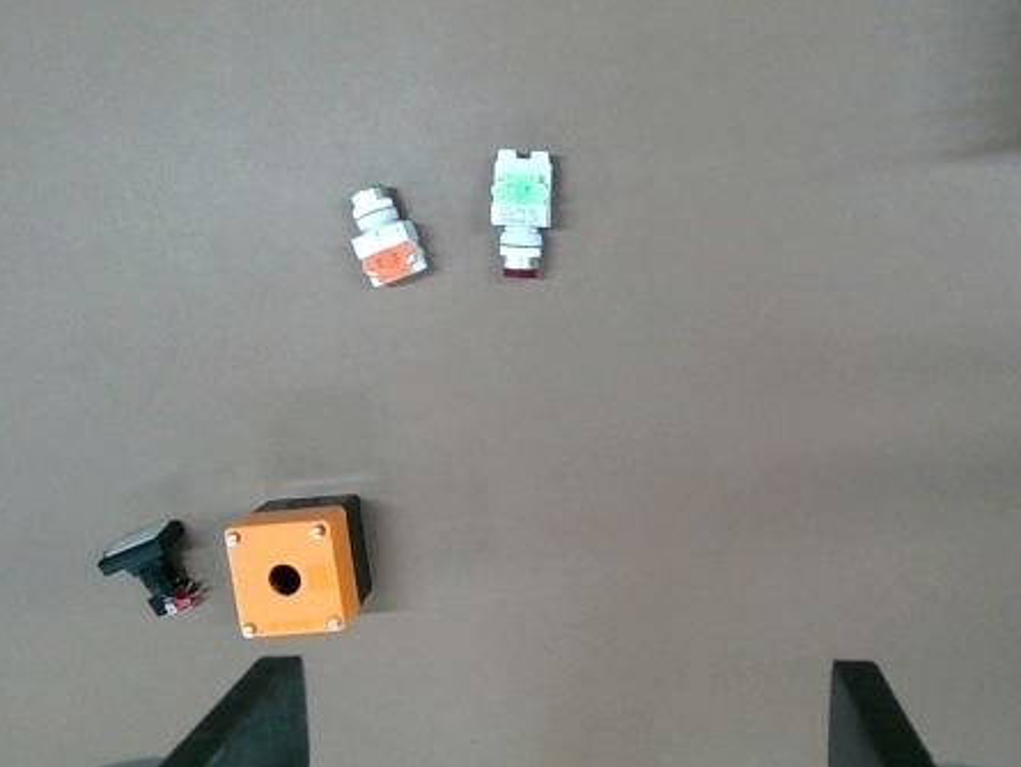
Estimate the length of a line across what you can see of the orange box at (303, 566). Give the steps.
Actual size ≈ 8.9 cm
Edges: (230, 576), (366, 558)
Apparent size = √((366 - 230)² + (576 - 558)²) = 137 px
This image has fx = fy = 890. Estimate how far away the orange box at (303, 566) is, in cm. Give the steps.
Distance from the camera = focal length · actual size / apparent size = 890 · 8.9 / 137 = 57.8 cm
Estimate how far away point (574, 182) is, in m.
0.606
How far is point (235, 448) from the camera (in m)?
0.637
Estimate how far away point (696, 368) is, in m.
0.624
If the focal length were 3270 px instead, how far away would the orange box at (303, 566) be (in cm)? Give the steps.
Distance from the camera = focal length · actual size / apparent size = 3270 · 8.9 / 137 = 212.4 cm
